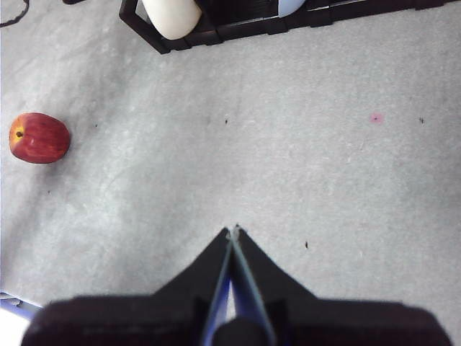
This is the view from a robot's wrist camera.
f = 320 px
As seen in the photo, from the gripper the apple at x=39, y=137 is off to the left.
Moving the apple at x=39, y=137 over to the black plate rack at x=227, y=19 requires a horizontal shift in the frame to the right.
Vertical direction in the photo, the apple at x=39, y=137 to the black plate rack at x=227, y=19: up.
